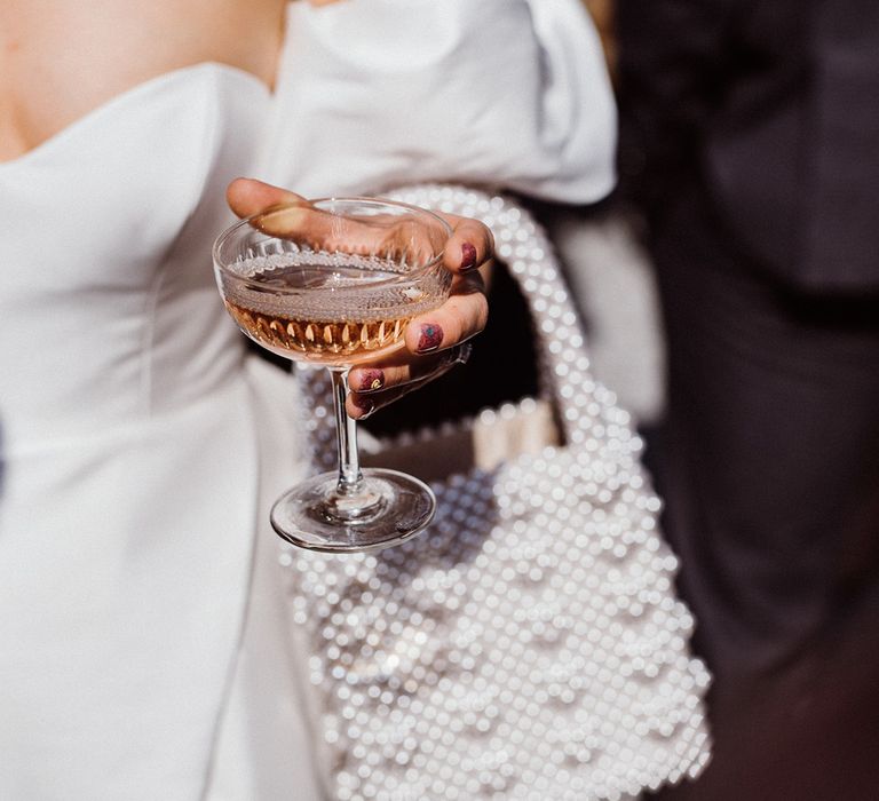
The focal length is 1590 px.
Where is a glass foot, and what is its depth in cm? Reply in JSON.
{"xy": [354, 514], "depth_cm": 63.2}
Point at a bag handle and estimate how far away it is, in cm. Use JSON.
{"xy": [546, 318], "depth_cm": 70.3}
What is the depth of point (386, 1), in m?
0.702
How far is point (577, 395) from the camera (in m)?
0.707
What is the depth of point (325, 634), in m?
0.672
